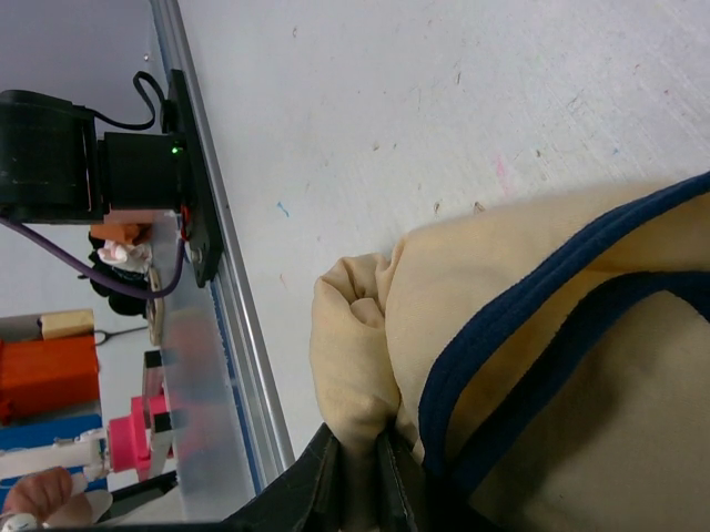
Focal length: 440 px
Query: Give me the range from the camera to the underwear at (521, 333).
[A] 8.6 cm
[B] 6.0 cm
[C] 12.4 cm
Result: A
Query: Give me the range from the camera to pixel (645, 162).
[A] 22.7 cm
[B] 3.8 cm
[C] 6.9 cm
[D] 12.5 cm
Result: C
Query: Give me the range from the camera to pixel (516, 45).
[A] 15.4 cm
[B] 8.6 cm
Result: B
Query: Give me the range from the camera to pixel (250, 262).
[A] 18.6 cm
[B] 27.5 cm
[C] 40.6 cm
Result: B
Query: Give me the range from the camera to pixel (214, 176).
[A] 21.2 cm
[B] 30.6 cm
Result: B
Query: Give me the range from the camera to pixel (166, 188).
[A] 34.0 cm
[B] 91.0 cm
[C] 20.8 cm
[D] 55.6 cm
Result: A
